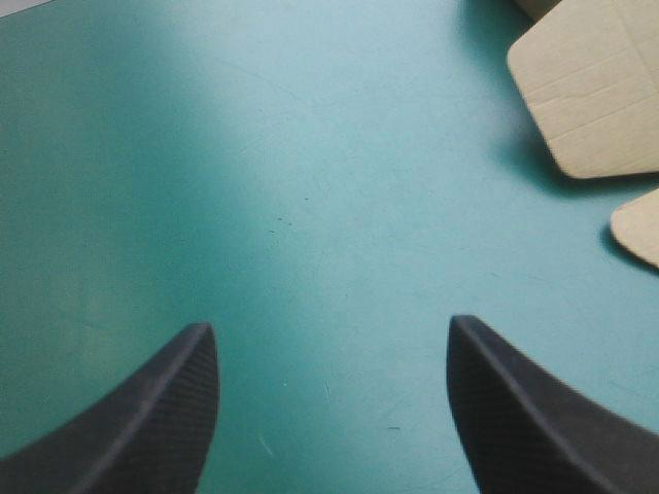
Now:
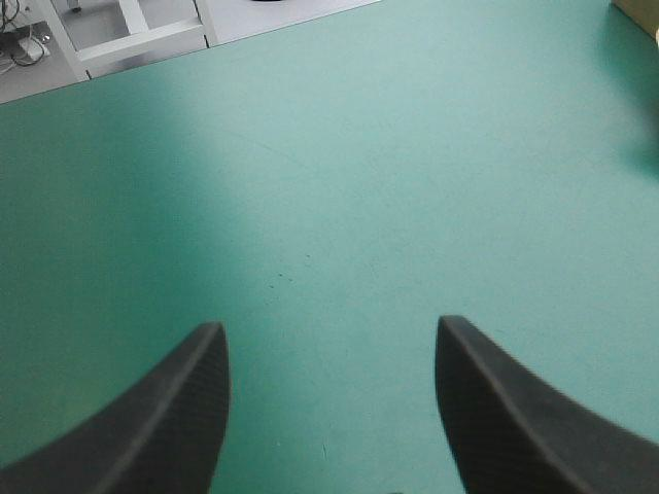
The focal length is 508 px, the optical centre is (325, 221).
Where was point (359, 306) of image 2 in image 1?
[359, 251]
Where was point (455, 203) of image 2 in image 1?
[458, 141]
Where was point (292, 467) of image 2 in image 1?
[297, 406]
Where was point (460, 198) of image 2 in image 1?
[463, 135]
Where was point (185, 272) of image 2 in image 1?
[185, 214]
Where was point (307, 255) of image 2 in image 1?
[306, 197]
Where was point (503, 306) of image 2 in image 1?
[500, 251]
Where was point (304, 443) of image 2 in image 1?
[307, 383]
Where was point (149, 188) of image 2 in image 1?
[141, 121]
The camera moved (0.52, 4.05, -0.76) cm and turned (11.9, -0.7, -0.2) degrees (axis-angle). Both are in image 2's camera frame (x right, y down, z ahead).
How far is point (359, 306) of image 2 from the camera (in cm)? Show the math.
Match in image 1: (359, 251)
Lens distortion: small
Without the rotation = (359, 251) rotated by (-11.9, 0.7, 0.2) degrees = (366, 360)
Disparity in y = 360 - 306 = 54 px
Pixels from centre = 360 - 221 = 139 px
Depth = (focal length * move down - pixels from centre * move ahead) / disparity = (508 * 4.05 - 139 * (-0.76)) / 54 = (2057.4 - (-105.64)) / 54 = 2163.04 / 54 = 40.1 cm
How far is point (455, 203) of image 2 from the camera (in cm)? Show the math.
Match in image 1: (458, 141)
Lens distortion: small
Without the rotation = (458, 141) rotated by (-11.9, 0.7, 0.2) degrees = (463, 248)
Disparity in y = 248 - 203 = 45 px
Pixels from centre = 248 - 221 = 27 px
Depth = (focal length * move down - pixels from centre * move ahead) / disparity = (508 * 4.05 - 27 * (-0.76)) / 45 = (2057.4 - (-20.52)) / 45 = 2077.92 / 45 = 46.2 cm
